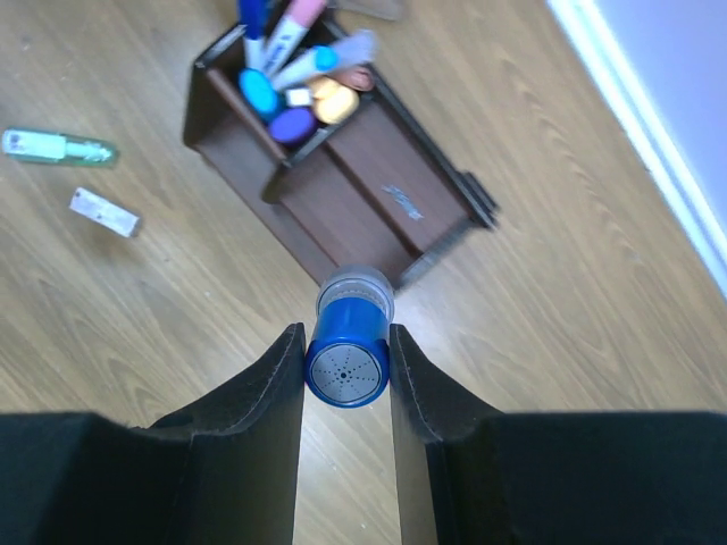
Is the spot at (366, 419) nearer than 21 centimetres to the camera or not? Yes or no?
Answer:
no
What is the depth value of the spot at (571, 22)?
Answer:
~41.9 centimetres
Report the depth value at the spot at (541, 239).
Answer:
~43.1 centimetres
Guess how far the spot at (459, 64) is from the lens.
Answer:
~40.7 centimetres
